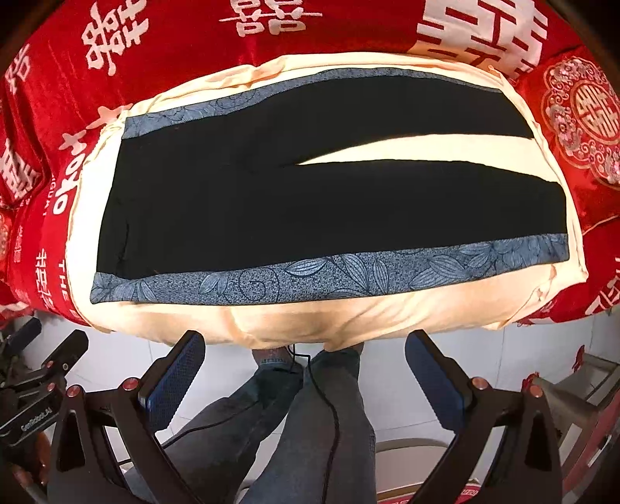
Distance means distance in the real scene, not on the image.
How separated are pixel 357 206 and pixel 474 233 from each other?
168mm

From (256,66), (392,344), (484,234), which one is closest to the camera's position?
(484,234)

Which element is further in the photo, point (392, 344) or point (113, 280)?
point (392, 344)

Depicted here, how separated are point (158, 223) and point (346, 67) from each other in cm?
42.0

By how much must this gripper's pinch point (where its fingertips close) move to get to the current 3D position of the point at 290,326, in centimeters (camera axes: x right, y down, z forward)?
(-2.1, 4.7, 19.0)

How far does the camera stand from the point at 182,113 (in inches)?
13.30

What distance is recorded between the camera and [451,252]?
0.873 ft

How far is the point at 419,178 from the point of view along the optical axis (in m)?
0.28

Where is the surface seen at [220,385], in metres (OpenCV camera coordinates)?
(-0.347, 0.490, 0.851)

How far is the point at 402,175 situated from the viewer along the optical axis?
0.28m

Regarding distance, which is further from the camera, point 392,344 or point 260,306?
point 392,344

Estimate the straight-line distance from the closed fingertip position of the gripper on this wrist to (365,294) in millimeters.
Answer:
167

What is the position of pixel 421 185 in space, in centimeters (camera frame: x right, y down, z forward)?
(15.3, -10.5, 27.9)

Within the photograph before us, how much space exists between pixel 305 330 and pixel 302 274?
0.290 feet

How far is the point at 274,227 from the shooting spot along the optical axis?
11.44 inches

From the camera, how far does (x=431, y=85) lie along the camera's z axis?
0.975ft

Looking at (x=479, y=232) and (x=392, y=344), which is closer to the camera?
(x=479, y=232)

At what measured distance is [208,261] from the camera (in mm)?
293

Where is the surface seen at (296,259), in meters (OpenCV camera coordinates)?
(-0.010, -0.007, 0.284)

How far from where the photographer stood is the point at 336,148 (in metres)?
0.30

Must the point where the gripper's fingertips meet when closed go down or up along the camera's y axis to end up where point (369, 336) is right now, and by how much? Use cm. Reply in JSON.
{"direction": "down", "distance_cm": 6.5}

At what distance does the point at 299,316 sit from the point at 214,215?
174mm

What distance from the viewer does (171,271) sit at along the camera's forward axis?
29.4 centimetres

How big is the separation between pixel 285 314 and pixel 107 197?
1.410 feet

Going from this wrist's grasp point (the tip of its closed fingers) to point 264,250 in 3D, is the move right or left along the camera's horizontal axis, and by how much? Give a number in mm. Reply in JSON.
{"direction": "left", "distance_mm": 50}

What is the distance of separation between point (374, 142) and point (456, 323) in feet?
0.94

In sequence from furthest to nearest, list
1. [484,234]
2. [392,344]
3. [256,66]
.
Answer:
[392,344] > [256,66] > [484,234]
